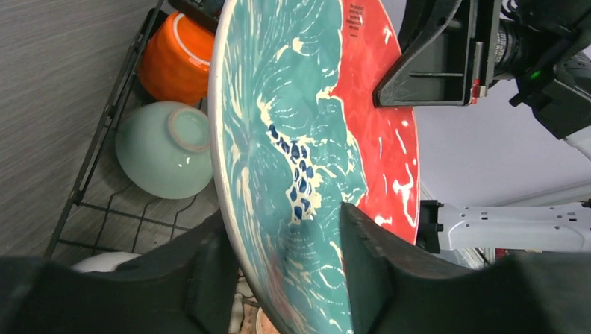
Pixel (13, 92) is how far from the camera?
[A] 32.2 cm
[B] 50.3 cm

[A]

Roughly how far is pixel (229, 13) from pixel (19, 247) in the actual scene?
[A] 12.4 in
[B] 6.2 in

[A]

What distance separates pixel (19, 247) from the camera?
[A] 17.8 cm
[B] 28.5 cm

[B]

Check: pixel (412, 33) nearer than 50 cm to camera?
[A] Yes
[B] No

[A]

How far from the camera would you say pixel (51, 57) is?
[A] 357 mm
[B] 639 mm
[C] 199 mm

[A]

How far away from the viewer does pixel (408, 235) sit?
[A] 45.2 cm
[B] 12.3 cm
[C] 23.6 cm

[C]

